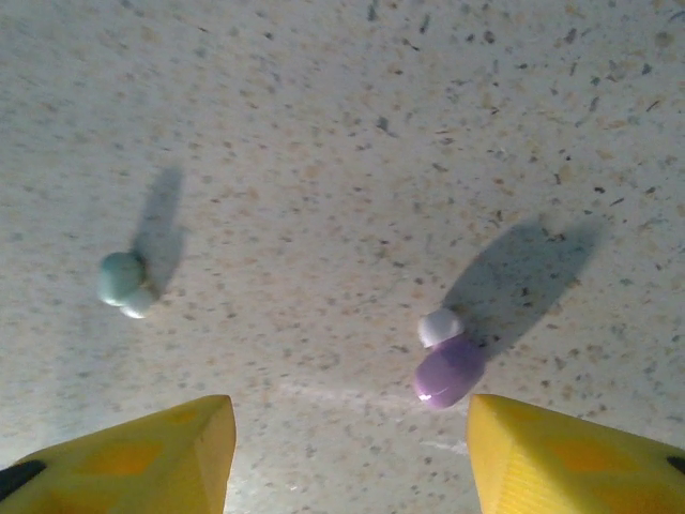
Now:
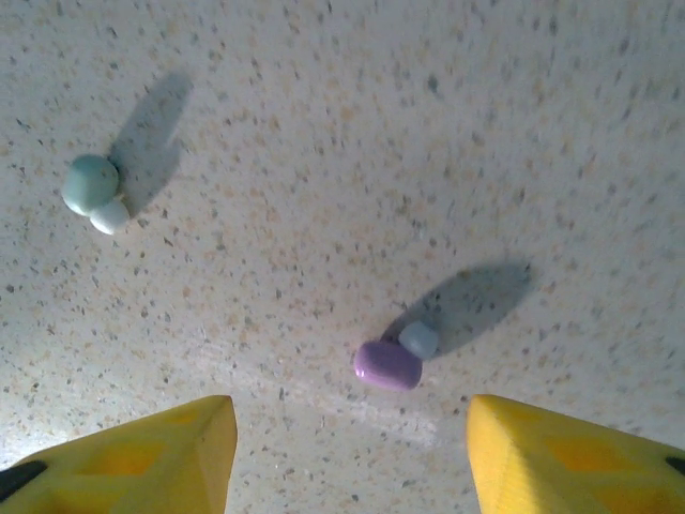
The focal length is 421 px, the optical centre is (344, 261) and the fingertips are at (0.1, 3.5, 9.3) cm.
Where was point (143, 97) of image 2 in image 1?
[149, 194]
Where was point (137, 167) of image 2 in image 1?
[154, 255]
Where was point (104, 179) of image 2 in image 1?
[125, 272]
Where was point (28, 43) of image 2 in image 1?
[65, 170]
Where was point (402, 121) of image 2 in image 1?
[363, 166]
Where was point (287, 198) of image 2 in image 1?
[277, 261]
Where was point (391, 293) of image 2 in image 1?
[388, 339]
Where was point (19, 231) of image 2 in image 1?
[80, 326]
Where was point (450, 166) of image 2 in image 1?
[418, 200]
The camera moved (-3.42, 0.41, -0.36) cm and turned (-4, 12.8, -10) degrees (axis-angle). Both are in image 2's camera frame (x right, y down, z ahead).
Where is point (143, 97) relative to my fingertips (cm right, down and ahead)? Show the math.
Match in image 1: (149, 194)
Lens distortion: small
With the camera's turn undone = (149, 194) rotated by (4, -12.8, 10) degrees = (35, 104)
Disparity in x = 35 - 143 = -108 px
Pixels from centre = 35 - 344 = -309 px
Depth = (focal length * move right - pixels from centre * move ahead) / disparity = (421 * (-3.42) - (-309) * (-0.36)) / (-108) = (-1439.82 - 111.24) / (-108) = -1551.06 / (-108) = 14.4 cm
Right of the camera = (x - centre x) * depth / focal length = (143 - 344) * 14.4 / 421 = -6.9 cm
Down from the camera = (y - centre y) * depth / focal length = (97 - 261) * 14.4 / 421 = -5.6 cm
From the fingertips = (right, down, depth) - fingertips = (-6.9, -5.6, 14.4) - (0.1, 3.5, 9.3) = (-7.0, -9.1, 5.1) cm
Would the fingertips close on that exact spot? no
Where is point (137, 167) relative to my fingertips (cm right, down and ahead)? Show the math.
Match in image 1: (154, 255)
Lens distortion: small
With the camera's turn undone = (154, 255) rotated by (4, -12.8, 10) degrees = (32, 176)
Disparity in x = 32 - 137 = -105 px
Pixels from centre = 32 - 344 = -312 px
Depth = (focal length * move right - pixels from centre * move ahead) / disparity = (421 * (-3.42) - (-312) * (-0.36)) / (-105) = (-1439.82 - 112.32) / (-105) = -1552.14 / (-105) = 14.8 cm
Right of the camera = (x - centre x) * depth / focal length = (137 - 344) * 14.8 / 421 = -7.3 cm
Down from the camera = (y - centre y) * depth / focal length = (167 - 261) * 14.8 / 421 = -3.3 cm
From the fingertips = (right, down, depth) - fingertips = (-7.3, -3.3, 14.8) - (0.1, 3.5, 9.3) = (-7.4, -6.8, 5.5) cm
Would the fingertips close on that exact spot? no
